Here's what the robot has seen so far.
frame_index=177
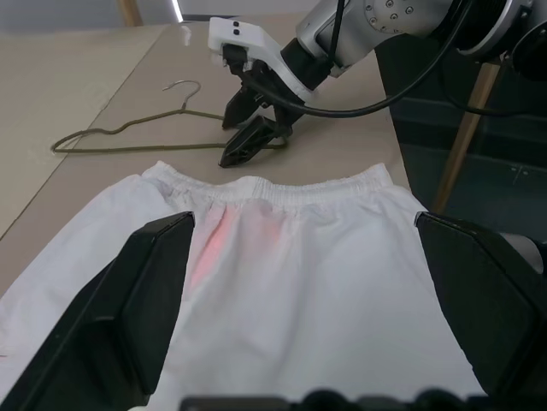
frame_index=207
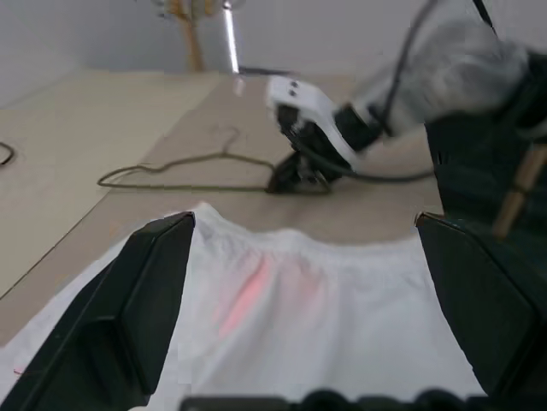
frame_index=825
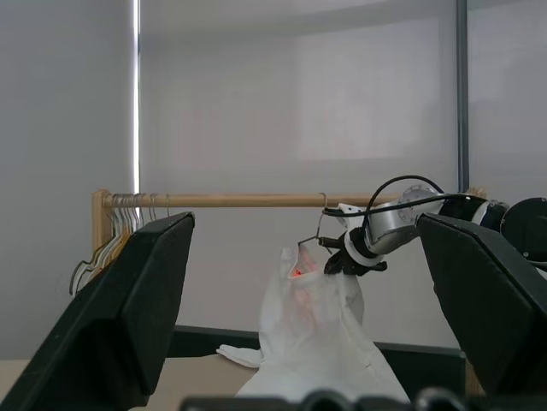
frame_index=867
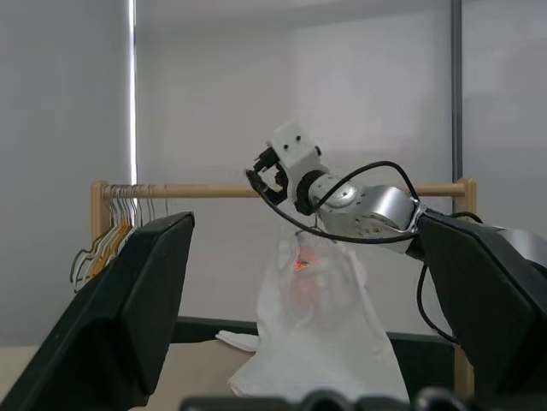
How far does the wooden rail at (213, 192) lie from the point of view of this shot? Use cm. 73.5 centimeters
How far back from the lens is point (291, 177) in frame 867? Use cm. 41.6 centimeters
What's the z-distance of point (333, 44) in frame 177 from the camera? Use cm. 29.1 centimeters
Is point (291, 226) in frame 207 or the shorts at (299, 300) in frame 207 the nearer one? the shorts at (299, 300) in frame 207
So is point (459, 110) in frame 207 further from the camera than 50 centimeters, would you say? no
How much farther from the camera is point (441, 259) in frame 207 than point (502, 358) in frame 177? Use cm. 2.6 centimeters
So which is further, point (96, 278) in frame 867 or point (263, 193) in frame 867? point (263, 193) in frame 867
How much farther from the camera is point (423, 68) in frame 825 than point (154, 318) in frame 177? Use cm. 95.5 centimeters
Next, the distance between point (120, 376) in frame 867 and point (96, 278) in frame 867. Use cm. 2.1 centimeters
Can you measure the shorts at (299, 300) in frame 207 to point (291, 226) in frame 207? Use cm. 9.6 centimeters
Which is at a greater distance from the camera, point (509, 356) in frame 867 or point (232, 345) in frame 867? point (232, 345) in frame 867
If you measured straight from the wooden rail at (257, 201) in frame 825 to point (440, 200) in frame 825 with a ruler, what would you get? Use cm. 41.2 centimeters
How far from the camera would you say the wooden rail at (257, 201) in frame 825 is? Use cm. 73.7 centimeters
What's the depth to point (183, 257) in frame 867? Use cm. 8.9 centimeters
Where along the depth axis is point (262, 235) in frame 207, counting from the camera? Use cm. 33.0 centimeters
